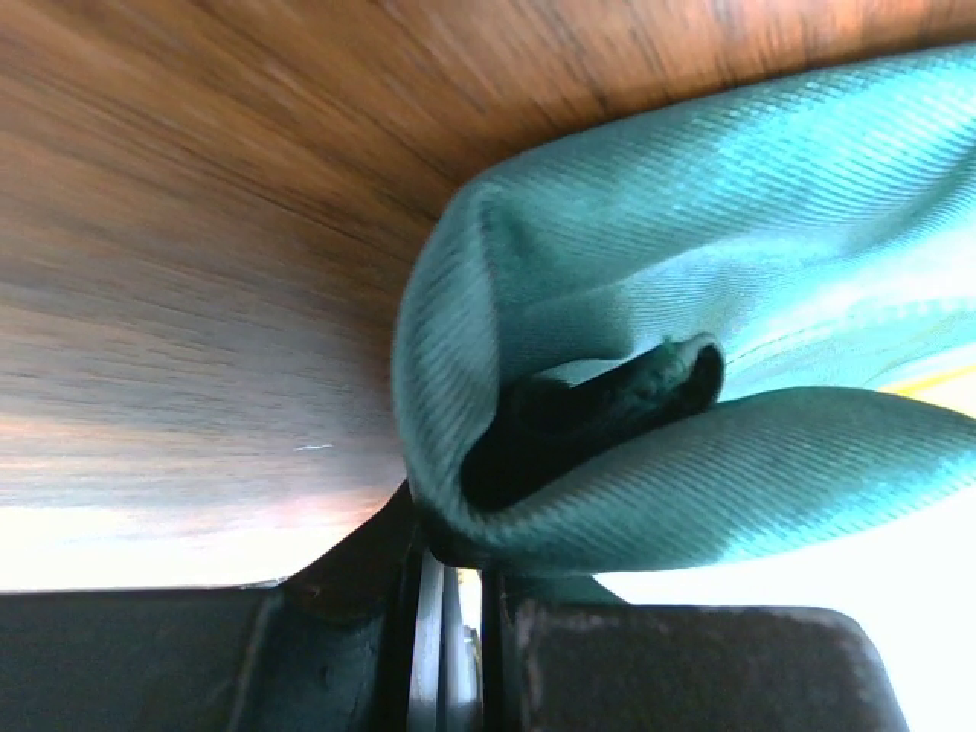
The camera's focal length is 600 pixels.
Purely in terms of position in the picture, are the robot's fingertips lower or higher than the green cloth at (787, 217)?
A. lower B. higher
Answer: A
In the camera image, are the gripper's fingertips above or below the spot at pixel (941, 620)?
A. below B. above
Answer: B
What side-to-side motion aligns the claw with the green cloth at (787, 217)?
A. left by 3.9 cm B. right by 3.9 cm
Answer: B
